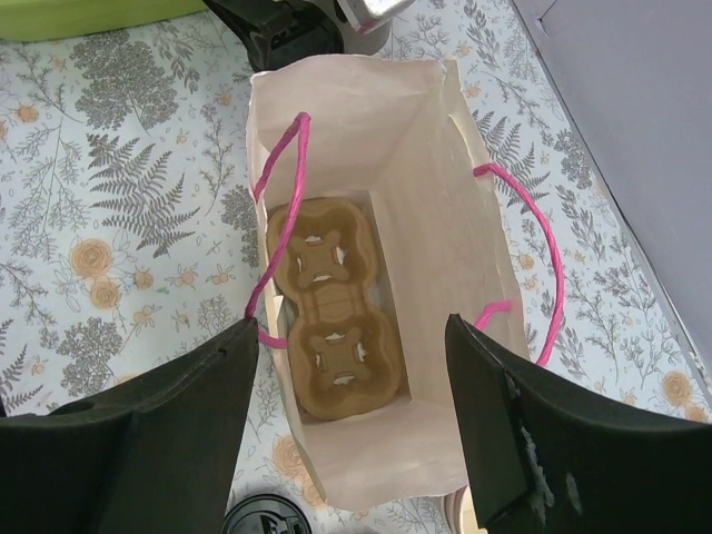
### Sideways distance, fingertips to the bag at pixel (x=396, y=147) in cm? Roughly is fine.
right: 3 centimeters

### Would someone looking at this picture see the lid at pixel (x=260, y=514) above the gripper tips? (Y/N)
N

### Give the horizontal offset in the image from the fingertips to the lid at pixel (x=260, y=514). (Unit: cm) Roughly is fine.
left: 9 centimeters

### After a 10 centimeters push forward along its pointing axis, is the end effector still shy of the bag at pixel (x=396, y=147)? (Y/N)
Y

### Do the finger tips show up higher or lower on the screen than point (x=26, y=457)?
higher

